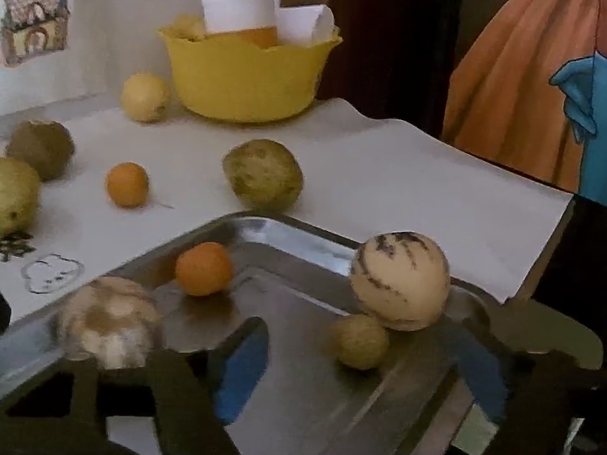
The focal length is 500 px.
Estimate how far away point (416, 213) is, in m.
0.403
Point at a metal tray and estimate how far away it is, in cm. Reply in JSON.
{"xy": [304, 388], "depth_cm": 22.2}
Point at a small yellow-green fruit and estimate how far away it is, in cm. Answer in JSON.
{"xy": [358, 341], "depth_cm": 22.7}
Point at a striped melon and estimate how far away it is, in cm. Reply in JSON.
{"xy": [109, 327], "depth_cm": 18.9}
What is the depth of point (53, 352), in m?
0.210
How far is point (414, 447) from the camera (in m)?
0.182
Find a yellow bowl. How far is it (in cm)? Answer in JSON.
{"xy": [247, 75], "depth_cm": 47.1}
